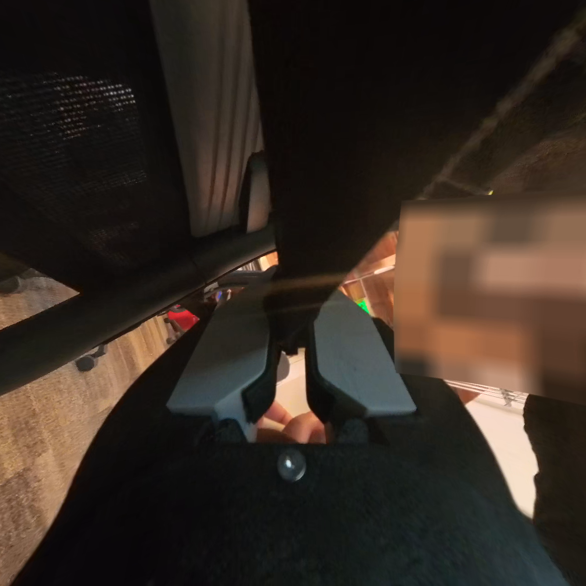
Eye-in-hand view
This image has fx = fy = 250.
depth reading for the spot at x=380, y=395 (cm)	6.7
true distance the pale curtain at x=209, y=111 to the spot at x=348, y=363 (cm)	10.3
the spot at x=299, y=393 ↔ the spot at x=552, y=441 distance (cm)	406.6
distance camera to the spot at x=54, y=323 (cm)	14.4
